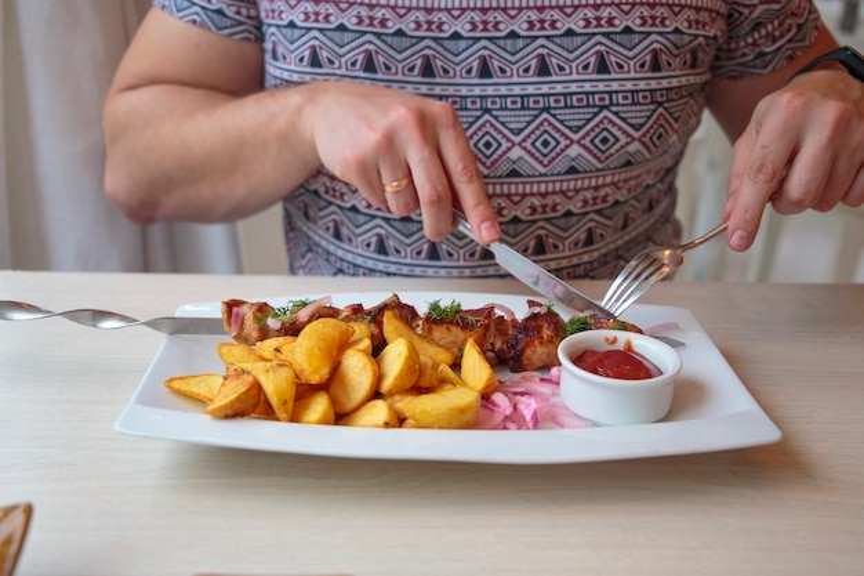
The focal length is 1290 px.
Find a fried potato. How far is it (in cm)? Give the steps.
Pixel: (443, 409)
Edge pixels: (405, 412), (479, 405)
Size in the image = √((479 − 405)² + (412 − 405)²) = 74 px
True size ≈ 3.6 cm
Distance from the camera = focal length × true size / size in the image = 1290 × 3.6 / 74 = 62.8 cm
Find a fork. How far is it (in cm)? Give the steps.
Pixel: (649, 271)
Edge pixels: (601, 304), (728, 223)
Size in the image = √((728 − 601)² + (304 − 223)²) = 151 px
True size ≈ 8.9 cm
Distance from the camera = focal length × true size / size in the image = 1290 × 8.9 / 151 = 76.0 cm
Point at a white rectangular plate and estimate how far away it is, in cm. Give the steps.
Pixel: (683, 430)
Edge pixels: (126, 408), (777, 430)
Size in the image = √((777 − 126)² + (430 − 408)²) = 651 px
True size ≈ 30.9 cm
Distance from the camera = focal length × true size / size in the image = 1290 × 30.9 / 651 = 61.2 cm
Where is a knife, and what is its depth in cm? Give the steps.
Pixel: (536, 275)
Edge pixels: (453, 212), (614, 317)
Size in the image = √((614 − 453)² + (317 − 212)²) = 192 px
True size ≈ 11.0 cm
Distance from the camera = focal length × true size / size in the image = 1290 × 11.0 / 192 = 73.9 cm
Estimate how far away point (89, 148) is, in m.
1.01
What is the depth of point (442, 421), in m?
0.62
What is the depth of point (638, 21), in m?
0.85
